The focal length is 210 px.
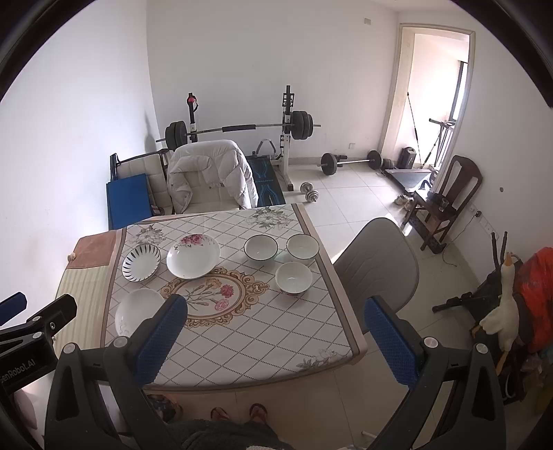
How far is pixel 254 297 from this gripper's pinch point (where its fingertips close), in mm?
514

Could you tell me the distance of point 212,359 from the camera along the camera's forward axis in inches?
18.75

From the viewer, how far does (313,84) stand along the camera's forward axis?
6.144ft

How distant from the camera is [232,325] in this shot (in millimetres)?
550

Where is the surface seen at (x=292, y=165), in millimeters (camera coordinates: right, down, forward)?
(206, -856, 2563)

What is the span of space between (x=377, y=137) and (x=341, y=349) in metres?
2.854

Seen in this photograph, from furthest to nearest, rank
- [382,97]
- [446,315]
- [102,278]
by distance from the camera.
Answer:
[382,97] → [446,315] → [102,278]

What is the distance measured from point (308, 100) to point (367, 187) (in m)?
1.210

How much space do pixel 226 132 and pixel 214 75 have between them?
65.2 centimetres

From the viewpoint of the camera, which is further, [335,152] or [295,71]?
[335,152]

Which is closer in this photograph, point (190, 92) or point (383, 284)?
point (383, 284)

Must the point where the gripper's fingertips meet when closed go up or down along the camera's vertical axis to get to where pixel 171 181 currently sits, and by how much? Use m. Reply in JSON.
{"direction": "up", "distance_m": 0.375}

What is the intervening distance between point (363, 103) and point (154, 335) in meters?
2.835

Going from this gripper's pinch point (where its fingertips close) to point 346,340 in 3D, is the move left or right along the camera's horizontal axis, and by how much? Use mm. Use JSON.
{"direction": "right", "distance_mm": 196}

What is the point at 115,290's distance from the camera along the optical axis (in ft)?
1.925

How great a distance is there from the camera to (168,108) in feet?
5.810

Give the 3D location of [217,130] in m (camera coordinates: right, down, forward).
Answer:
(-0.573, -1.021, 1.874)

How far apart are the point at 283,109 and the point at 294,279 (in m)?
1.823

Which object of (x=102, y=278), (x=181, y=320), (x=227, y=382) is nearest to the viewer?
(x=181, y=320)

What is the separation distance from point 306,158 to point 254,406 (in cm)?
258.5

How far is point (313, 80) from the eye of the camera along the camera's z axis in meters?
1.833

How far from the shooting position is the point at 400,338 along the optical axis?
0.251 ft

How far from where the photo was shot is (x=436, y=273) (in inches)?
57.46

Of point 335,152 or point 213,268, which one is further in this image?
point 335,152

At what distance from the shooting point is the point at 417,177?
2.482 meters

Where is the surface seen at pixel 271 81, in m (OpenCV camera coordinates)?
(-0.043, -1.575, 1.798)

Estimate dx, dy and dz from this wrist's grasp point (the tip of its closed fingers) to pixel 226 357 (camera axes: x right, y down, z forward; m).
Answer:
(-0.131, 0.287, 0.355)
